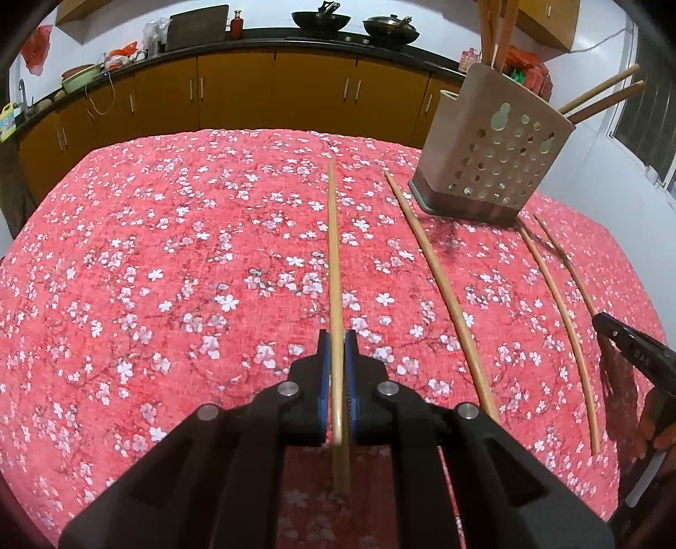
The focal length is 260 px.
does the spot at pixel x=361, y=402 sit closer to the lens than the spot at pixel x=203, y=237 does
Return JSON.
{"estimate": true}
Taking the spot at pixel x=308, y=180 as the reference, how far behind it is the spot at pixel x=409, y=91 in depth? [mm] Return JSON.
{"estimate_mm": 813}
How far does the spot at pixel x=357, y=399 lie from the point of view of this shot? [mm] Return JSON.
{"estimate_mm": 76}
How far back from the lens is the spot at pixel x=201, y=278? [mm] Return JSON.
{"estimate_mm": 142}
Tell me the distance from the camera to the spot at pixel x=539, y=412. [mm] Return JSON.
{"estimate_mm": 113}
